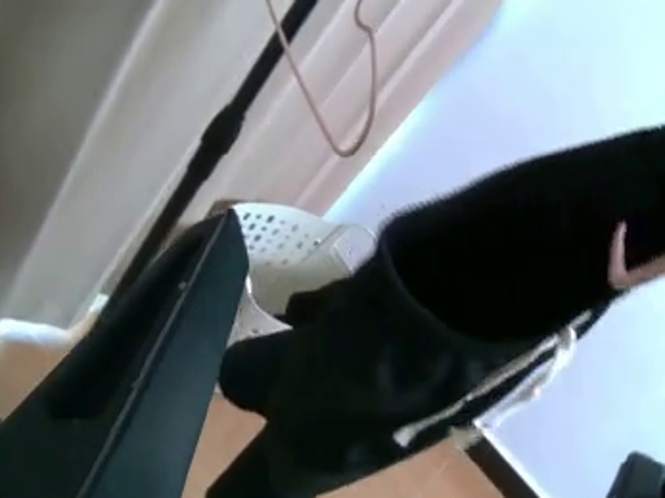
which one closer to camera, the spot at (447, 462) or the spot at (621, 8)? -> The spot at (621, 8).
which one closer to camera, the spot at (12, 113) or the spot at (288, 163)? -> The spot at (12, 113).
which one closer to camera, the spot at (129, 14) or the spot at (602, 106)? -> The spot at (129, 14).
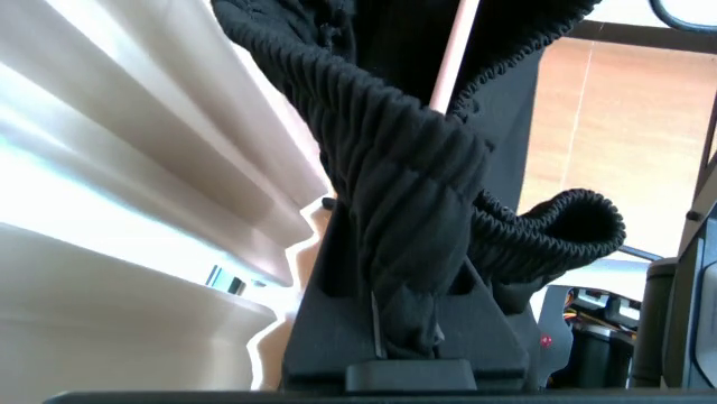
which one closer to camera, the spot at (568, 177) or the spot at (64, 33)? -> The spot at (64, 33).
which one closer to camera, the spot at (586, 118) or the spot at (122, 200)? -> The spot at (122, 200).
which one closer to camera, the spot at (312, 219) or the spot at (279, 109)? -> The spot at (279, 109).
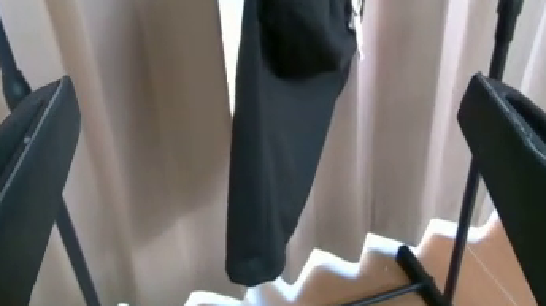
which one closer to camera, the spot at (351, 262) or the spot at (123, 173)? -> The spot at (123, 173).
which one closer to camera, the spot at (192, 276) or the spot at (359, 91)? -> The spot at (359, 91).
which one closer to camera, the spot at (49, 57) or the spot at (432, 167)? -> The spot at (49, 57).
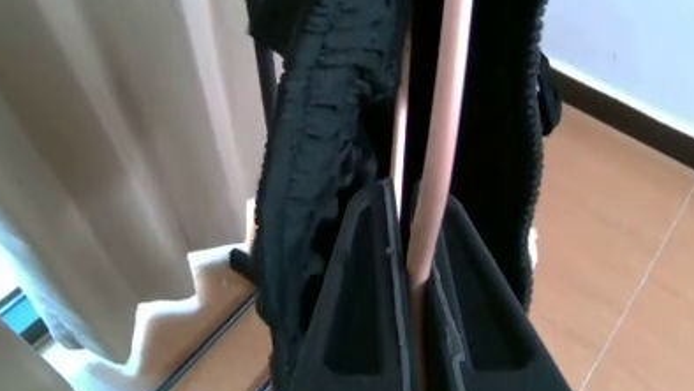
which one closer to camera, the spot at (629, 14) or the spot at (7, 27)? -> The spot at (7, 27).
